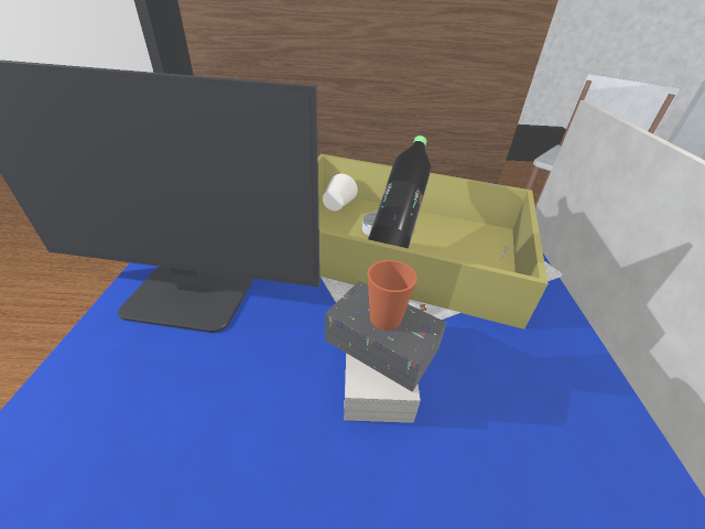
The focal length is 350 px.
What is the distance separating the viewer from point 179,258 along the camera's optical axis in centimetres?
65.6

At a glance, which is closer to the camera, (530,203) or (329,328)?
(329,328)

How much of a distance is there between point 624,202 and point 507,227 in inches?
10.70

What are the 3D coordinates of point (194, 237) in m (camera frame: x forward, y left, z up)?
(0.619, 0.281, 0.048)

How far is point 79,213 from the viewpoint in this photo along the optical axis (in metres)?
0.622

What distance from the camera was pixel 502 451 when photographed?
19.93 inches

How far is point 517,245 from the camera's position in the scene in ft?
2.892

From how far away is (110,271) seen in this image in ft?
5.698

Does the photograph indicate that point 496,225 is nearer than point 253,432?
No

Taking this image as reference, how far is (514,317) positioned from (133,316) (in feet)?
2.408

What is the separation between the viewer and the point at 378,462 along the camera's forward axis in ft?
1.597

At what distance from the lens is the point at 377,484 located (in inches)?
18.31

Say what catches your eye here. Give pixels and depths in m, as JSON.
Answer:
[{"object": "cup", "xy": [389, 301], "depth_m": 0.460}, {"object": "box", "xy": [382, 345], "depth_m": 0.486}, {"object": "bottle", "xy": [402, 196], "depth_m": 0.736}]

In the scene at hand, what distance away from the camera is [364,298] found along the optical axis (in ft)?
1.830

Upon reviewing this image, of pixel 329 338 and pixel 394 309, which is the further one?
pixel 329 338

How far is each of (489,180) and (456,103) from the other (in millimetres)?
304

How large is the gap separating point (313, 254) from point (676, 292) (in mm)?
746

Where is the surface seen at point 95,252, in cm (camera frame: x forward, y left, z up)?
(67.9, 50.0, 2.2)
